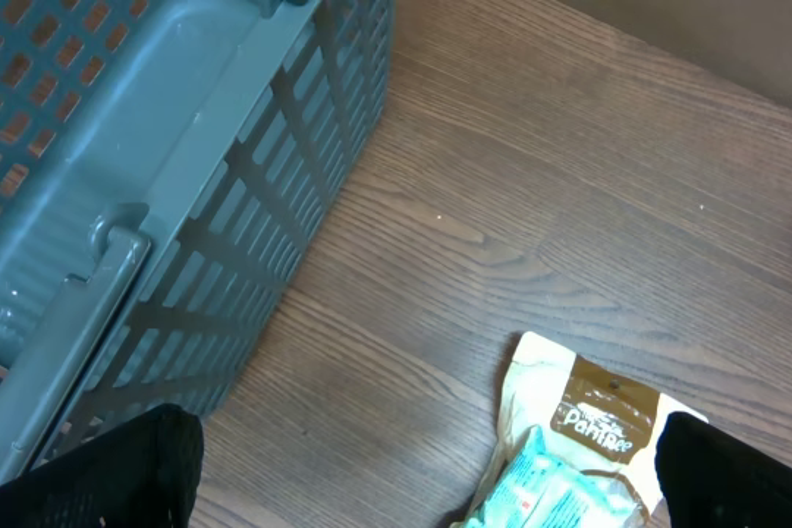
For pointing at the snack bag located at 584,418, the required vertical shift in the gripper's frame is down.
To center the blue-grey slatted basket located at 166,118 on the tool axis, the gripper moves 22.9cm left and 0.4cm up.
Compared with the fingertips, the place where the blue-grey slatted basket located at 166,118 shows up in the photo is higher.
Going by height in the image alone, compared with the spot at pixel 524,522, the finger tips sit higher.
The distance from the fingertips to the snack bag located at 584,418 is 29.3cm.
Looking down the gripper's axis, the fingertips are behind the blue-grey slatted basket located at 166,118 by 36.3cm.
